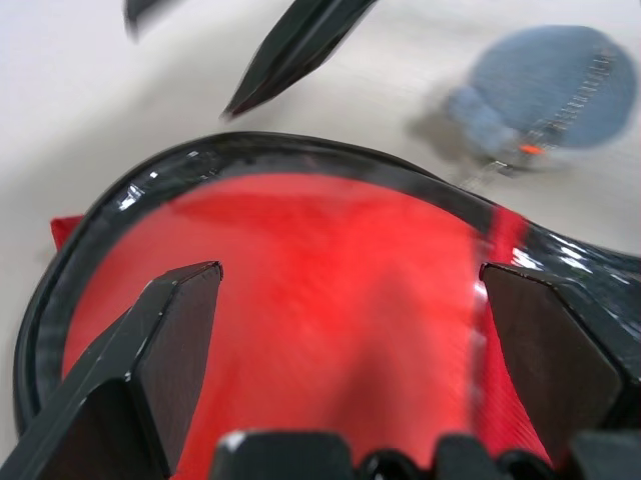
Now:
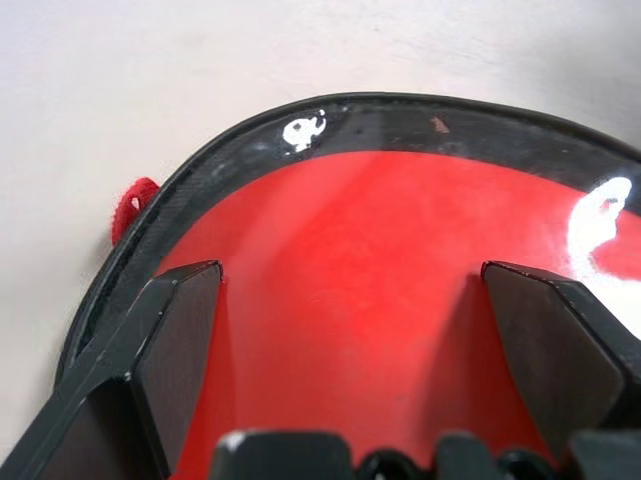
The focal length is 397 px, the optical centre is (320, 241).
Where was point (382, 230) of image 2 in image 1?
[338, 232]
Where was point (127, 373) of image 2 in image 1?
on the gripper
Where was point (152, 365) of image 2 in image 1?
on the gripper
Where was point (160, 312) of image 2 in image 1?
on the gripper
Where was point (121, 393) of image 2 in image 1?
on the gripper
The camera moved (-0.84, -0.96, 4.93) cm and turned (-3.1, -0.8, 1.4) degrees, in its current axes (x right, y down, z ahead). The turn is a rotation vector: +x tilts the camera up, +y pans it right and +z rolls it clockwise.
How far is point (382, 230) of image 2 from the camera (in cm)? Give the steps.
Match in image 1: (338, 232)
Lens distortion: small
Without the rotation = (338, 232) rotated by (3.1, 0.8, -1.4) degrees = (343, 210)
Parallax in x = 343 - 382 = -39 px
Pixels from centre = 343 - 320 = 23 px
Depth = (focal length × move right - pixels from centre × move ahead) / parallax = (397 × (-0.84) - 23 × 4.93) / (-39) = (-333.48 - 113.39) / (-39) = -446.87 / (-39) = 11.5 cm
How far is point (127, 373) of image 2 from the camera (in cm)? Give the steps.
Match in image 1: it moves with the camera, so can't triangulate
Depth ≈ 5.7 cm
